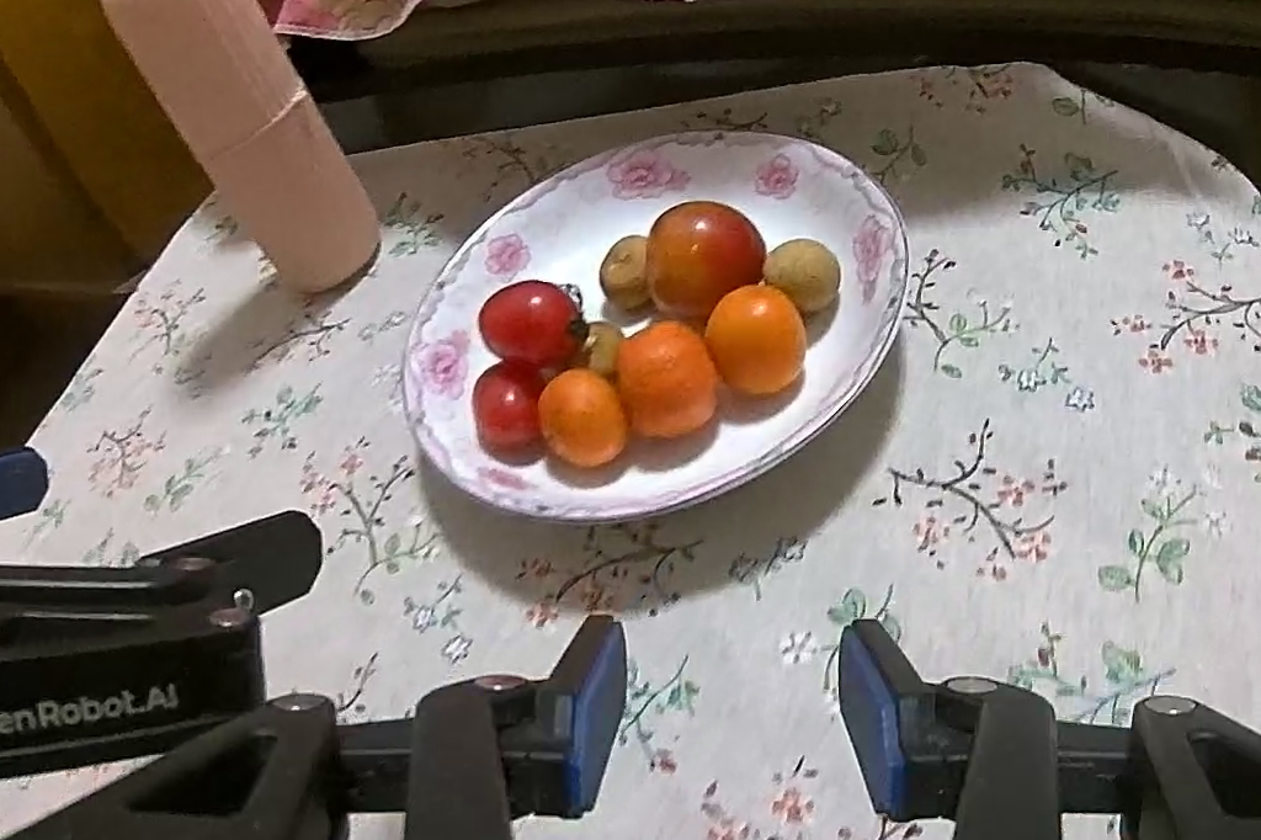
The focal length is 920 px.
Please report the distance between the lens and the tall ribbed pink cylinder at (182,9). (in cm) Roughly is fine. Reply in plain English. 29cm, roughly.
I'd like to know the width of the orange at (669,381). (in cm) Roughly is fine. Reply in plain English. The orange at (669,381): about 3cm.
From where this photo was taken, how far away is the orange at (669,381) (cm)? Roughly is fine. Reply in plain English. Maybe 28cm.
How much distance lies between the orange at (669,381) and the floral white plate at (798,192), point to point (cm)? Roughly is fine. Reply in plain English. They're about 11cm apart.
